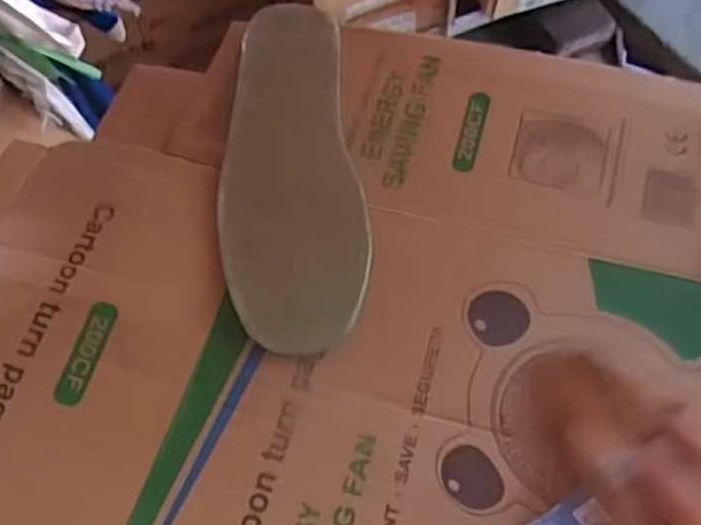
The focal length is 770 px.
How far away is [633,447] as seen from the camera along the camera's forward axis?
376mm

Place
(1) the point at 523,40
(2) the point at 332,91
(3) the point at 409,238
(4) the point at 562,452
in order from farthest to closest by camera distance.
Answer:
1. (1) the point at 523,40
2. (2) the point at 332,91
3. (3) the point at 409,238
4. (4) the point at 562,452

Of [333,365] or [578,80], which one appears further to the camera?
[578,80]

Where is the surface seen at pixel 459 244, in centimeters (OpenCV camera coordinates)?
(6.2, -1.0, 44.9)

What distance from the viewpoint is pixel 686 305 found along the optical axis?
17.06 inches

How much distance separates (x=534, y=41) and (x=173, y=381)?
96.4 centimetres

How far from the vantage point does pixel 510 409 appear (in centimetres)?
40.3

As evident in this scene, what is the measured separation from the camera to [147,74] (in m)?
0.507

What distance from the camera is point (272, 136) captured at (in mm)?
477

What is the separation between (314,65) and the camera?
1.665 ft

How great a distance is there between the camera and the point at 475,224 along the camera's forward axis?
45.6 cm

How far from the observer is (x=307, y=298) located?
428mm

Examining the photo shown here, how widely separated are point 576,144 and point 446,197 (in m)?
0.090

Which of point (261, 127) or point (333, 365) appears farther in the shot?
point (261, 127)

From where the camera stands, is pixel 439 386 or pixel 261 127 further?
pixel 261 127

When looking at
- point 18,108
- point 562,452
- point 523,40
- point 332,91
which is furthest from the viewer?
point 523,40

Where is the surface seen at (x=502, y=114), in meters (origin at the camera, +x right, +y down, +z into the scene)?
(0.096, -0.094, 0.493)

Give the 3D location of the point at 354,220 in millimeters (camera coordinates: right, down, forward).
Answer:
(2, -25, 453)

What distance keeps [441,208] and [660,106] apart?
15.8cm

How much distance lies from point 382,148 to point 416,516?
0.725 feet

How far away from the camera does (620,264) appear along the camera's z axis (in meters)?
0.445

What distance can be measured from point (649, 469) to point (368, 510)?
0.436 feet

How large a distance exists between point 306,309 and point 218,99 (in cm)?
16.5
